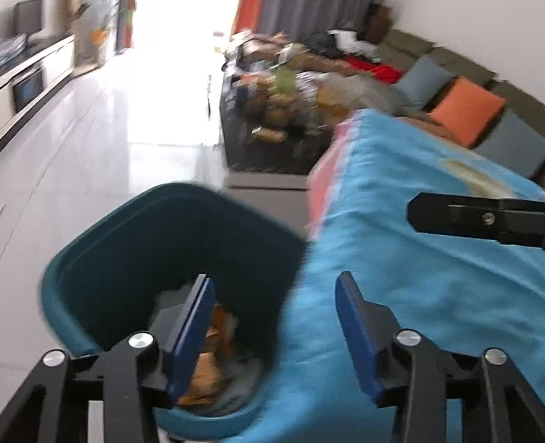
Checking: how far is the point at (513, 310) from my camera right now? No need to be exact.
19 cm

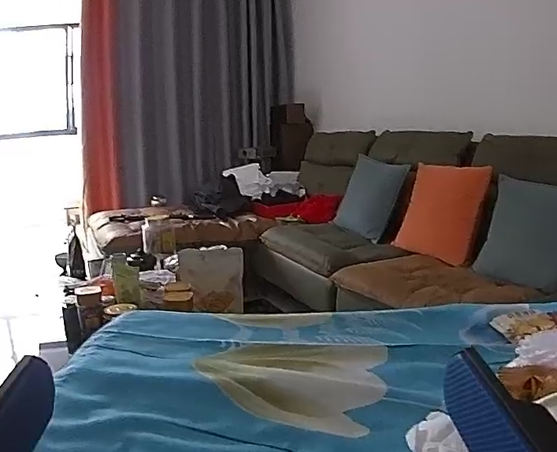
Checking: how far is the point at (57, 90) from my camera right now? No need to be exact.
351 cm

